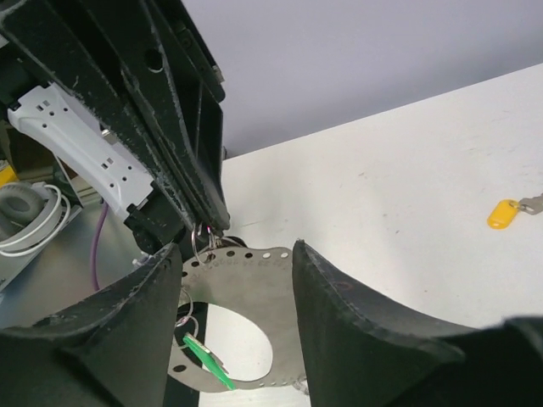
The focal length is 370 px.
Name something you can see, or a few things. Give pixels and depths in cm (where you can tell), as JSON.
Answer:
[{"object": "green-tagged key", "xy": [206, 357]}, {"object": "keyring", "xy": [261, 276]}, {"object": "yellow-tagged key", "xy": [513, 210], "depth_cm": 47.1}]

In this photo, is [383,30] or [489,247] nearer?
[489,247]

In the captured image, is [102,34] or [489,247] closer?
[102,34]

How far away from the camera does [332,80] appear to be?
71.3cm

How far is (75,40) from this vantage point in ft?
0.468

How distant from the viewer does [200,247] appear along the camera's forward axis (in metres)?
0.189

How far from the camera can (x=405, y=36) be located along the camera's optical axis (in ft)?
2.191

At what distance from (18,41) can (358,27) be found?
0.626 metres

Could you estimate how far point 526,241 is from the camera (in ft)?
1.452

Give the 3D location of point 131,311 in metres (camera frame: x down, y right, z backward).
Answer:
(0.024, -0.031, -0.079)

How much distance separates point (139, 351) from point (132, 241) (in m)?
0.630

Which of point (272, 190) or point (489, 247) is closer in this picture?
point (489, 247)

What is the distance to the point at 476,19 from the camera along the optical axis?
65.5 cm

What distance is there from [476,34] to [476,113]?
0.514 feet

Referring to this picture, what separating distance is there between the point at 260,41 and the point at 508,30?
1.403ft

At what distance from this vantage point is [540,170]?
508 millimetres

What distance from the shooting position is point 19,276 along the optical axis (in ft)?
2.302

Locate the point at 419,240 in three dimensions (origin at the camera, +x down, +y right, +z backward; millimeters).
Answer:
(47, 188, -485)
